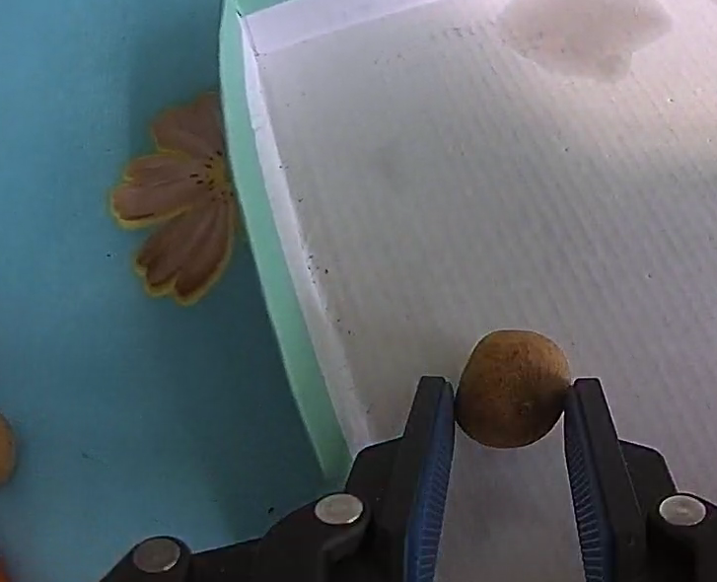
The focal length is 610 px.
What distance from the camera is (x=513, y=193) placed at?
0.16 metres

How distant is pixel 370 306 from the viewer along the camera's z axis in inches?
6.05

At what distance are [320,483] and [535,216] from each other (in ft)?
0.29

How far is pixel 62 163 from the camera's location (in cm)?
19.2

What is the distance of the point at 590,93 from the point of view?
0.550 feet

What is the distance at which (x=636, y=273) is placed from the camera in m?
0.15

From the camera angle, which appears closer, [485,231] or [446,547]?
[446,547]

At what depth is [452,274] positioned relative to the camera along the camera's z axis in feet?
0.50

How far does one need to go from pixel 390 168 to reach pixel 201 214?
0.06m

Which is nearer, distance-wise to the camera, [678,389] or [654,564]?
[654,564]

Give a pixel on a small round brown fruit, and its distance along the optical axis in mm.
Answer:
(513, 387), 119 mm

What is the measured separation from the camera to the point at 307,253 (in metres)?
0.16

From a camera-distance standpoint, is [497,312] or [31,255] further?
[31,255]

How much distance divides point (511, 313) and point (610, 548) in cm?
8.3

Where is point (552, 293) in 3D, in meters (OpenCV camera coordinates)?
(0.049, 0.001, 0.148)

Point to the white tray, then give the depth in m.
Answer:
[240, 94], 0.153 m

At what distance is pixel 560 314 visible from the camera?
0.14 m

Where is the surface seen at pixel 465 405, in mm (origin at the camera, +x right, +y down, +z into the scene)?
(21, 24, 123)
